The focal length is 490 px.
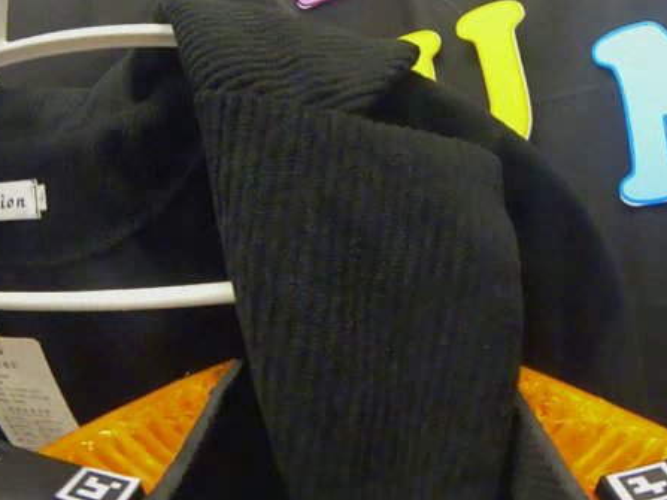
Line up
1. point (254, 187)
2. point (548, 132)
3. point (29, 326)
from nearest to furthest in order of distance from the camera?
point (254, 187) < point (29, 326) < point (548, 132)

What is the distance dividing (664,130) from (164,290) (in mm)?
703

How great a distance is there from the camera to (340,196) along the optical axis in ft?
0.329

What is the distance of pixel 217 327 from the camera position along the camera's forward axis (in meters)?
0.162

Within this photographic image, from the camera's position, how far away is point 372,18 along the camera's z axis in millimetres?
825

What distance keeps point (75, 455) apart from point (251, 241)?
70mm

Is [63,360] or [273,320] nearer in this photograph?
[273,320]

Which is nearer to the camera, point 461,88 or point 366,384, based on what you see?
point 366,384

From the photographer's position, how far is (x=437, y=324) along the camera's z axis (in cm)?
10.3

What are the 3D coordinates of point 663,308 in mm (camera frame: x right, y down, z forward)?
(502, 128, 611)

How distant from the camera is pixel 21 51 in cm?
12.4

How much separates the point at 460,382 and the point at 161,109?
0.126 meters

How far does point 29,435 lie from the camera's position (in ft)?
0.586

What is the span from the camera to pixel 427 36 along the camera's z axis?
764 mm

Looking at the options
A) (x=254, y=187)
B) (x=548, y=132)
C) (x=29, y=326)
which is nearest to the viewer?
(x=254, y=187)

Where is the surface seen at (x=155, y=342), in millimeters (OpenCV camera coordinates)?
(-64, 40, 164)

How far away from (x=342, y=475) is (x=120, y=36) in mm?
151

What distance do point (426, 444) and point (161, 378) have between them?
10.7 cm

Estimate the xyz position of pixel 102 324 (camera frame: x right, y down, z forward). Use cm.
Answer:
(-8.6, 3.5, 16.3)

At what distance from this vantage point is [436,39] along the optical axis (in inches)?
29.80

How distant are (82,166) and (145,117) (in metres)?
0.034

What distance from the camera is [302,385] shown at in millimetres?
101

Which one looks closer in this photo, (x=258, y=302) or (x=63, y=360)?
(x=258, y=302)
